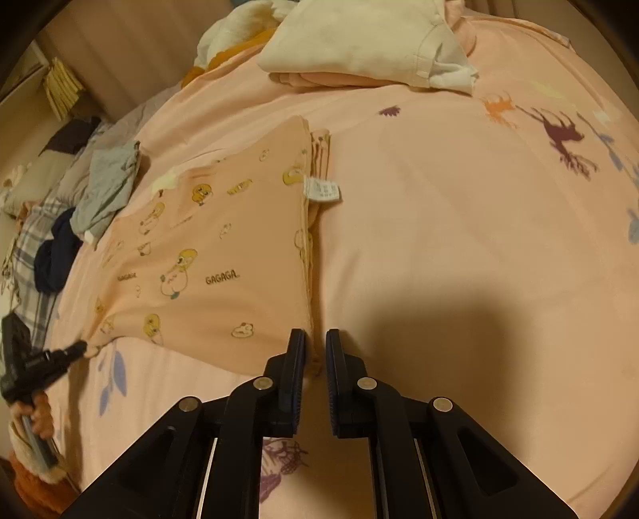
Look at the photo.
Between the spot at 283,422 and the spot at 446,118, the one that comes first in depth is the spot at 283,422.
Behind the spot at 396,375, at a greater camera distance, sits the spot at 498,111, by 1.9 inches.
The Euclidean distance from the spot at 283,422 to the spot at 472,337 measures 3.4 inches.
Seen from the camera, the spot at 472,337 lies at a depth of 3.6 inches.
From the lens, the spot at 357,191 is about 6.1 inches away.
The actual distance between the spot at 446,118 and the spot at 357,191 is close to 4.7 inches.
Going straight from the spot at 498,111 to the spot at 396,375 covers 9.6 inches.
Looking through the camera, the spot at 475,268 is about 4.1 inches away.
